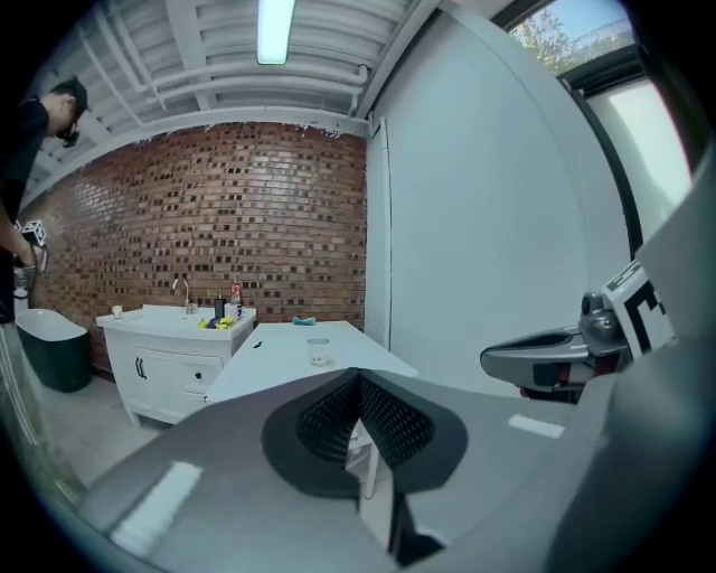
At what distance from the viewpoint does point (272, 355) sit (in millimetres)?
561

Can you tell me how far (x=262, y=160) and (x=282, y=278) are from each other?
994mm

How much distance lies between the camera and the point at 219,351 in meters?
0.639

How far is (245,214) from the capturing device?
1.063 metres

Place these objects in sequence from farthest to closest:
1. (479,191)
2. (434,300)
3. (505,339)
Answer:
(434,300)
(479,191)
(505,339)

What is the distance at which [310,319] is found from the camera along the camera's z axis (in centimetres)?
102.9

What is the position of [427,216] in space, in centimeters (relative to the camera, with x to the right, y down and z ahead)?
(32.3, -32.0, 71.4)

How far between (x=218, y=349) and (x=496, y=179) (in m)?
1.300

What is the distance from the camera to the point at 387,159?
3.295 feet

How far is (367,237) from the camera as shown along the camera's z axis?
53.69 inches

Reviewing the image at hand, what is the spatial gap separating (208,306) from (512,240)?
167.3 centimetres

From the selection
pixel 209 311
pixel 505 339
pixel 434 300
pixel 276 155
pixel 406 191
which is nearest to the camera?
pixel 505 339

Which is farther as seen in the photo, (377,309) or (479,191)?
(377,309)

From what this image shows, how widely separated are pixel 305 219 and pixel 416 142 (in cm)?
91.0

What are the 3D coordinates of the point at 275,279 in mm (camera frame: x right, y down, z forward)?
(-594, -47, 1152)

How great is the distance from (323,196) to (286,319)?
3.302ft

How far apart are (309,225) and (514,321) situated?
130.6 cm

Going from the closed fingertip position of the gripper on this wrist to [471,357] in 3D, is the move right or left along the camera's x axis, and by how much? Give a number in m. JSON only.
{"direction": "right", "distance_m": 0.388}

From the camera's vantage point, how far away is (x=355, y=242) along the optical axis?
134.7 cm

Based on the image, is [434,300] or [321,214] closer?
[434,300]

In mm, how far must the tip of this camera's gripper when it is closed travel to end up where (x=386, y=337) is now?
924

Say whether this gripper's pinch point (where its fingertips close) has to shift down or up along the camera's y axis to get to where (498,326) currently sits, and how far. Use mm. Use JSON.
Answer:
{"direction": "down", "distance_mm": 71}

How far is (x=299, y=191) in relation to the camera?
119.0cm

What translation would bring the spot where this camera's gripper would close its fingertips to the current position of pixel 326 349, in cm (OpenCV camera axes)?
(-10.6, 14.6, 38.9)

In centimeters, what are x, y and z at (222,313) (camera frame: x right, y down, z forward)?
(-89.5, 18.7, 93.1)

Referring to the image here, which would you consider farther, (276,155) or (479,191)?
(276,155)

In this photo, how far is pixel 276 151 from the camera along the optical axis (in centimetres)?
111.2
